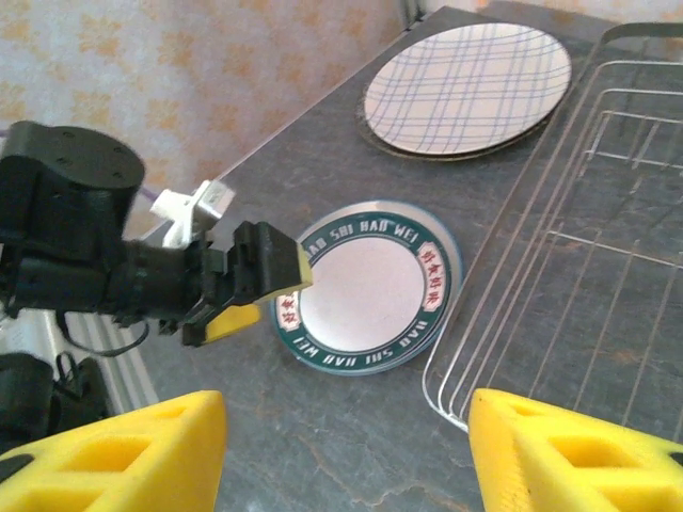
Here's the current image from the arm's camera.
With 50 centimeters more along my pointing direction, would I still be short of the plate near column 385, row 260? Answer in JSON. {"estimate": false}
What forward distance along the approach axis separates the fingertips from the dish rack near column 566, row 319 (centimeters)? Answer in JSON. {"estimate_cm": 23.3}
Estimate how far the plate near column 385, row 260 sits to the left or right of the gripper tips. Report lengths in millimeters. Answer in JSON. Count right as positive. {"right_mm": 42}
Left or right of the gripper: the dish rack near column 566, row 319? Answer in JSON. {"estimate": "right"}
